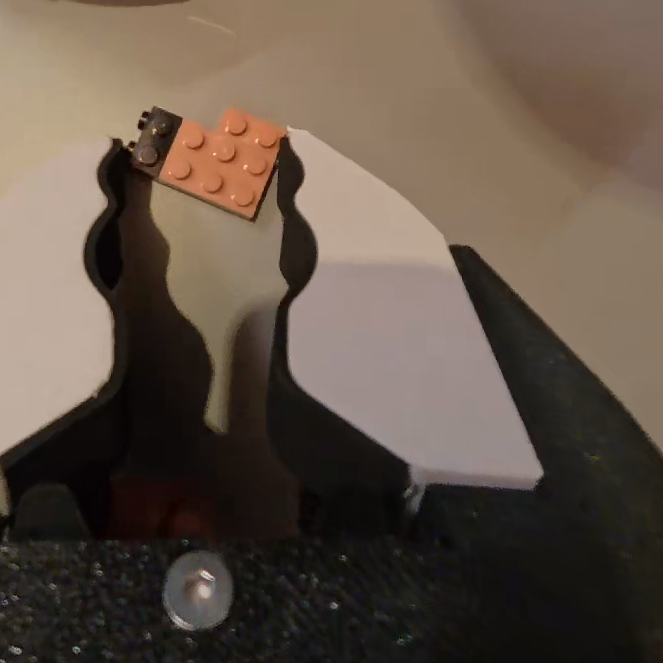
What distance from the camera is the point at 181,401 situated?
0.469ft

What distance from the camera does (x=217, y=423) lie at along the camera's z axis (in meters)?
0.145

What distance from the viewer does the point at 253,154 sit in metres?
0.136

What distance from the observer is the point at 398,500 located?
73mm

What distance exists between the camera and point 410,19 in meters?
0.149

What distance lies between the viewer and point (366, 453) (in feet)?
0.239

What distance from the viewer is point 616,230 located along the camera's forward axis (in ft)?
0.545

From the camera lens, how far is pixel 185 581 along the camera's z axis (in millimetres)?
57

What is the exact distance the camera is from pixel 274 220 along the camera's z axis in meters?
0.145
